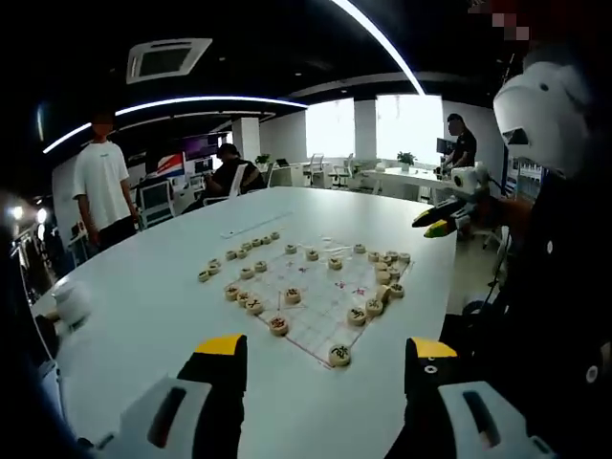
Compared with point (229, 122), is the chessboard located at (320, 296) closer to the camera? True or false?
true

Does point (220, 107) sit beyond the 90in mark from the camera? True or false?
true

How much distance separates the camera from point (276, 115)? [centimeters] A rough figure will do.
about 509cm

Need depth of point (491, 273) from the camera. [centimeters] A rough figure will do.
about 147cm

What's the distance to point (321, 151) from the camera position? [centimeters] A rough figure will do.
about 489cm

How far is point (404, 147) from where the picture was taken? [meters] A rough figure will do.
about 3.84m

